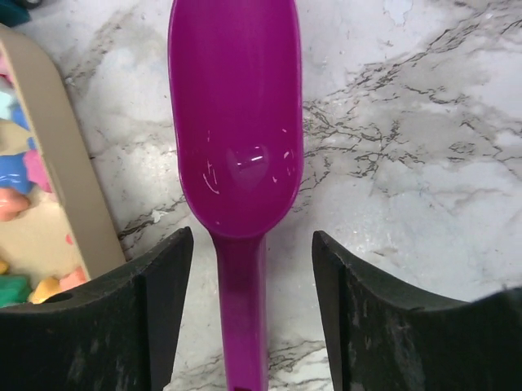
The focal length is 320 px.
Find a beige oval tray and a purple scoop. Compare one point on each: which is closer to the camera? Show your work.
Beige oval tray: at (35, 248), depth ≈ 18.9 cm
Purple scoop: at (234, 49), depth ≈ 13.6 cm
Comparison: 13.6 < 18.9
Closer to the camera: purple scoop
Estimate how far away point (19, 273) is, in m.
0.19
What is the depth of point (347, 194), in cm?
18.4
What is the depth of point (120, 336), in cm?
7.6
